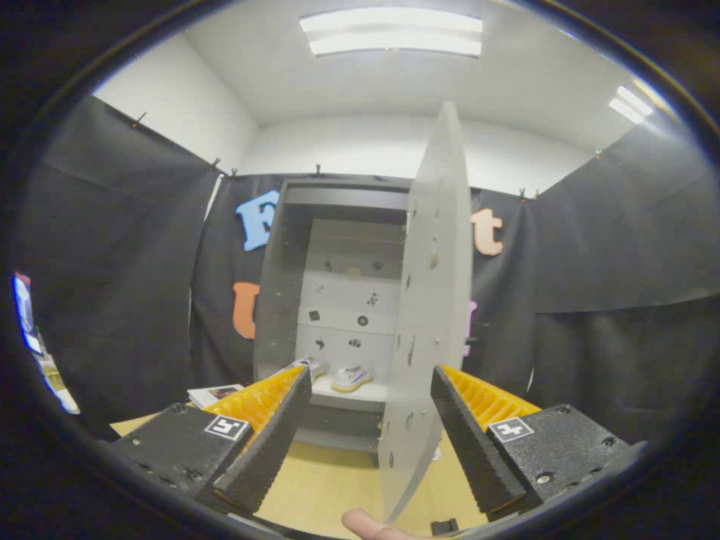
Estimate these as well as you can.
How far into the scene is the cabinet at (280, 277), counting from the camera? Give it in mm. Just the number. 682
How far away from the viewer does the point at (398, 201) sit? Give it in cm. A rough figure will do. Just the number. 61
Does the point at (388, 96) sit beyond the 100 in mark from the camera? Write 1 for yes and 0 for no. 0
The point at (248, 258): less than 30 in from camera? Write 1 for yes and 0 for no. 0
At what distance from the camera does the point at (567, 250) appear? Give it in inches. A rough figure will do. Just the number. 30
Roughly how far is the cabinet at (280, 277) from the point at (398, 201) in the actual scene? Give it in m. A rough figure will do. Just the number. 0.41
